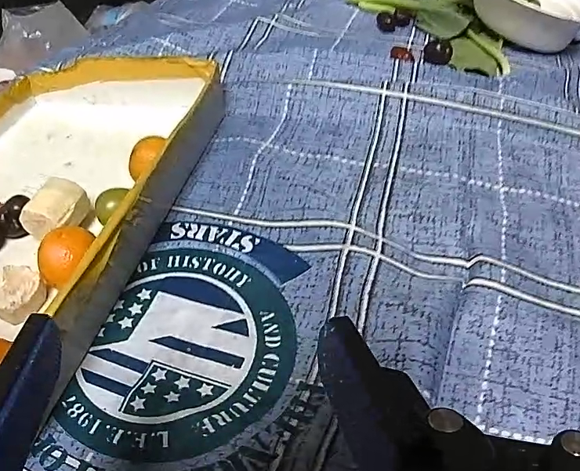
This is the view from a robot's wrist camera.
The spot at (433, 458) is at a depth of 7.3cm.
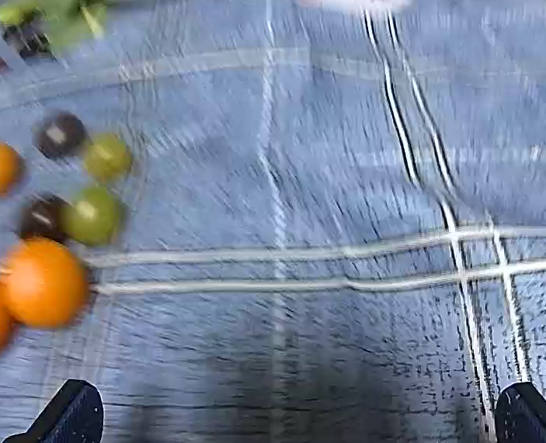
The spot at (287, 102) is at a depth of 24.7cm.
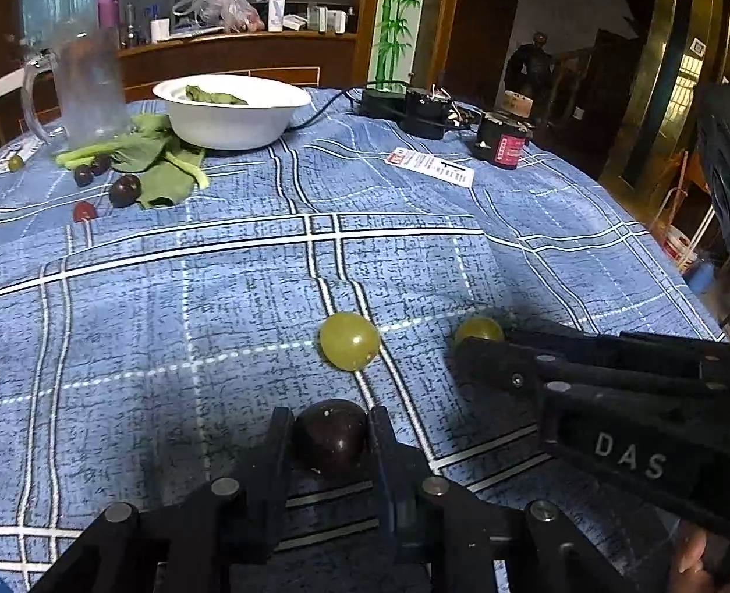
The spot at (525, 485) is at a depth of 12.3cm.
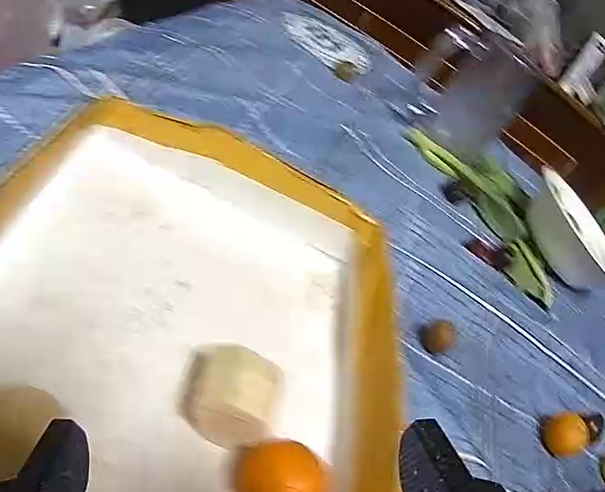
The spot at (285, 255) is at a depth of 33.2cm.
